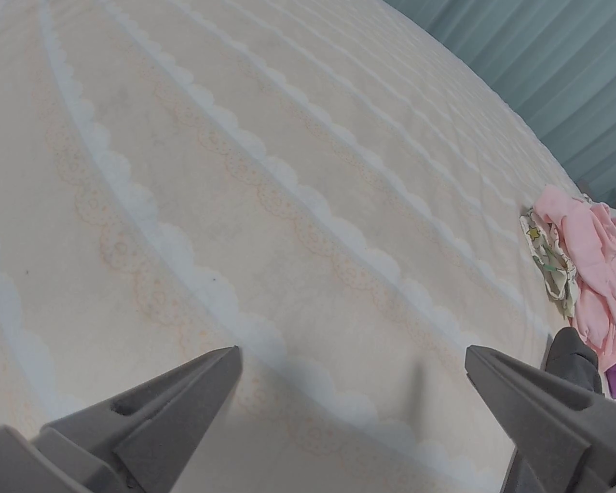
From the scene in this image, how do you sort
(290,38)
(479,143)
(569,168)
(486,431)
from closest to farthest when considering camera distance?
1. (486,431)
2. (290,38)
3. (479,143)
4. (569,168)

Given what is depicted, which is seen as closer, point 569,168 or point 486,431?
point 486,431

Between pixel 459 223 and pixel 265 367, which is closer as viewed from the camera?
pixel 265 367

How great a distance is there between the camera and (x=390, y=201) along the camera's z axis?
0.176 metres

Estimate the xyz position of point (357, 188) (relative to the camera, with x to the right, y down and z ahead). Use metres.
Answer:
(0.034, -0.040, 0.170)

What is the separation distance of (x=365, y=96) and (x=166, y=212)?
231mm

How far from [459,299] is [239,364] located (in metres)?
0.149

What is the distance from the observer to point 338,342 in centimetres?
11.8

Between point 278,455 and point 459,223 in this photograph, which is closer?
point 278,455

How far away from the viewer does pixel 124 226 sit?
0.106 metres

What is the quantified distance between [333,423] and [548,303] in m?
0.281

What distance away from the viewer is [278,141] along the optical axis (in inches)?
6.44

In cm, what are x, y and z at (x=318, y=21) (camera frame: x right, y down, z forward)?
(0.2, -35.6, 31.1)

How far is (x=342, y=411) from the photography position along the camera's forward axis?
0.340 feet

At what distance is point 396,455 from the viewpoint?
0.324 ft

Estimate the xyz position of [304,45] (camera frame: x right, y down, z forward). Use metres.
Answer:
(-0.013, -0.241, 0.249)

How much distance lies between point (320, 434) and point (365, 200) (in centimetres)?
13.9

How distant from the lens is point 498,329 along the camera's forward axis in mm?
158

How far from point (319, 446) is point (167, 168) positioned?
155 millimetres

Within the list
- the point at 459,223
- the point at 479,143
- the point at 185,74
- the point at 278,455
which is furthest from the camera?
the point at 479,143

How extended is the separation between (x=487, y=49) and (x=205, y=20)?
4.810 ft

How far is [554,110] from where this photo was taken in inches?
31.99

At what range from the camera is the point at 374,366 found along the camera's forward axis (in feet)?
0.388
